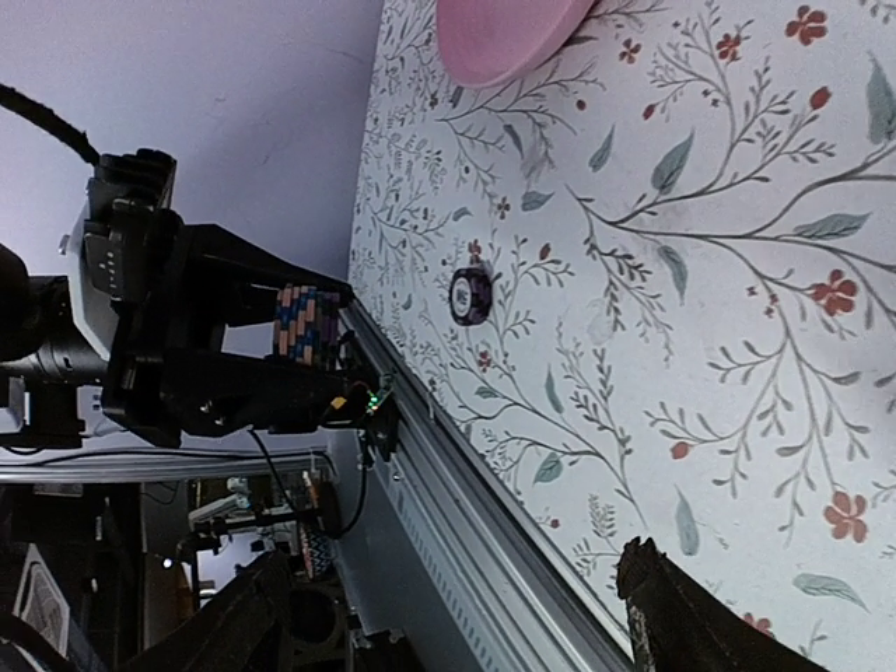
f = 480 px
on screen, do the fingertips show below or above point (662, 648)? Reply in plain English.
The fingertips appear above point (662, 648) in the shot.
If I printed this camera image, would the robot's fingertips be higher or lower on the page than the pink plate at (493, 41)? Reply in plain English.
In the camera image, the robot's fingertips appear lower than the pink plate at (493, 41).
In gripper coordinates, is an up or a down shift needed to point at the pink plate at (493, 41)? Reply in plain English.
To aim directly at the pink plate at (493, 41), the end effector must shift, in its own frame, up.
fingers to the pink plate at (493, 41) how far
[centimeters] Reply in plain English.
Straight-line range from the fingertips to the pink plate at (493, 41): 32.2 cm.
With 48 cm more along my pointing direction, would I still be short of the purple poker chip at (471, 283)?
No.
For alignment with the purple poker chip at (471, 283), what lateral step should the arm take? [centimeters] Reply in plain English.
Taken left-right from the claw, the purple poker chip at (471, 283) is located 1.4 cm right.
